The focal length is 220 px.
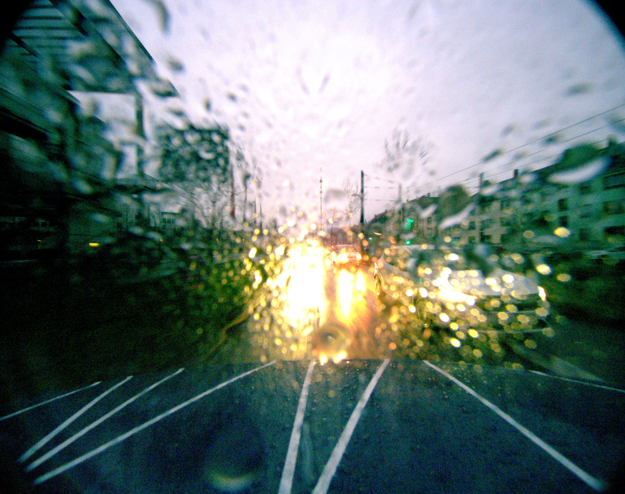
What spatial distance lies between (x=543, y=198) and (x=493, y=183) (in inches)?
620

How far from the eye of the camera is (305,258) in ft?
56.6

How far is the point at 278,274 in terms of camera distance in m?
12.3

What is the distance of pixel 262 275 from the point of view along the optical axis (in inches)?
451

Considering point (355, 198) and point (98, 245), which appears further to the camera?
point (355, 198)

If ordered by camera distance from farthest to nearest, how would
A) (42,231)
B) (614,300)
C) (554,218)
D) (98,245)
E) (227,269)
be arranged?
1. (42,231)
2. (554,218)
3. (98,245)
4. (227,269)
5. (614,300)

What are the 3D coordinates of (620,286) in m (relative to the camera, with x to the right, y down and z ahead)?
(9.75, 1.18, 6.99)

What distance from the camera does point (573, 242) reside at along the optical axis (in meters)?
30.4

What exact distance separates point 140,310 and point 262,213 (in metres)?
29.3

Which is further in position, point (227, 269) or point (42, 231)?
point (42, 231)

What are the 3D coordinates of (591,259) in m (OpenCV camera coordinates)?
(24.69, 0.91, 19.54)

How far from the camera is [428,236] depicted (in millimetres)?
69164

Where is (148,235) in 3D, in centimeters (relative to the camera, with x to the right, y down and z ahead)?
(-1345, -117, 1785)

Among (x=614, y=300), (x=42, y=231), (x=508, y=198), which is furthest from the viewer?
(x=42, y=231)

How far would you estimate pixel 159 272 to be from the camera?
44.8 feet

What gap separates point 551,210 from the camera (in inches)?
1303

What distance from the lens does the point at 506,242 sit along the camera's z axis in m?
40.1

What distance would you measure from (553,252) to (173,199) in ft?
114

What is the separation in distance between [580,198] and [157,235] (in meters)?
51.1

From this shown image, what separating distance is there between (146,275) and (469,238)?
188 ft

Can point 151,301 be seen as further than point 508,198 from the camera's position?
No

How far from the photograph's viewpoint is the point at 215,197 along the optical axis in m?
13.1

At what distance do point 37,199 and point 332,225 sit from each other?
110 feet
